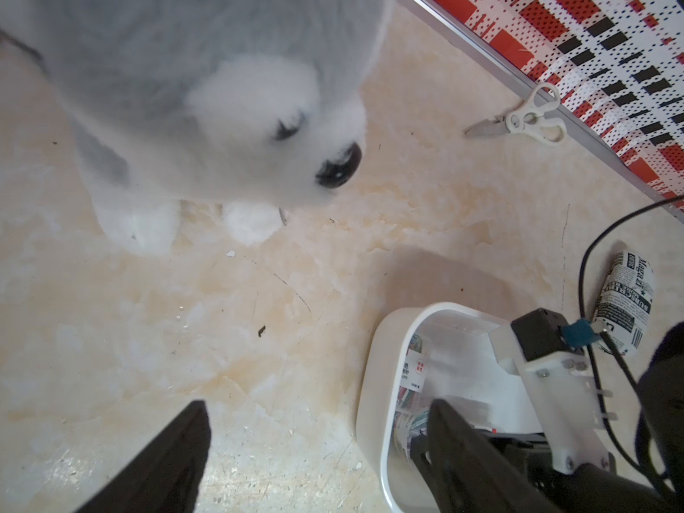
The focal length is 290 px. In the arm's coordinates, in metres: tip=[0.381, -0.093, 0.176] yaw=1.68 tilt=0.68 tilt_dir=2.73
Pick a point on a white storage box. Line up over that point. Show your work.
White storage box: at (486, 393)
Going straight down, the gripper lands at: (242, 336)
Error right in the picture ≈ 0.269 m
Error up in the picture ≈ -0.075 m
Picture right, in the arm's axes = (cos(yaw), sin(yaw)) = (cos(1.68), sin(1.68)) = (-0.109, 0.994)
Picture up, in the arm's axes = (-sin(yaw), cos(yaw)) = (-0.994, -0.109)
Move = error right × picture right + error up × picture up = 0.269 × (-0.109, 0.994) + (-0.075) × (-0.994, -0.109) = (0.045, 0.276) m
Target = tip + move = (0.381, -0.093) + (0.045, 0.276) = (0.426, 0.183) m
Length of the move = √(0.045² + 0.276²) = 0.280 m
Lined up to begin with (within 0.02 m)? 0.280 ≥ 0.02, so no
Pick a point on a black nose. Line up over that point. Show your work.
Black nose: at (336, 172)
Going straight down, the gripper lands at: (242, 336)
Error right in the picture ≈ 0.008 m
Error up in the picture ≈ 0.078 m
Picture right, in the arm's axes = (cos(yaw), sin(yaw)) = (cos(1.68), sin(1.68)) = (-0.109, 0.994)
Picture up, in the arm's axes = (-sin(yaw), cos(yaw)) = (-0.994, -0.109)
Move = error right × picture right + error up × picture up = 0.008 × (-0.109, 0.994) + 0.078 × (-0.994, -0.109) = (-0.078, -0.001) m
Target = tip + move = (0.381, -0.093) + (-0.078, -0.001) = (0.303, -0.094) m
Length of the move = √((-0.078)² + (-0.001)²) = 0.078 m
Lined up to begin with (within 0.02 m)? 0.078 ≥ 0.02, so no
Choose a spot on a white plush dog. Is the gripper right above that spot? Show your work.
White plush dog: at (209, 96)
Going straight down, the gripper lands at: (242, 336)
Error right in the picture ≈ -0.037 m
Error up in the picture ≈ 0.078 m
Picture right, in the arm's axes = (cos(yaw), sin(yaw)) = (cos(1.68), sin(1.68)) = (-0.109, 0.994)
Picture up, in the arm's axes = (-sin(yaw), cos(yaw)) = (-0.994, -0.109)
Move = error right × picture right + error up × picture up = -0.037 × (-0.109, 0.994) + 0.078 × (-0.994, -0.109) = (-0.073, -0.045) m
Target = tip + move = (0.381, -0.093) + (-0.073, -0.045) = (0.308, -0.138) m
Length of the move = √((-0.073)² + (-0.045)²) = 0.086 m
Lined up (within 0.02 m)? 0.086 ≥ 0.02, so no
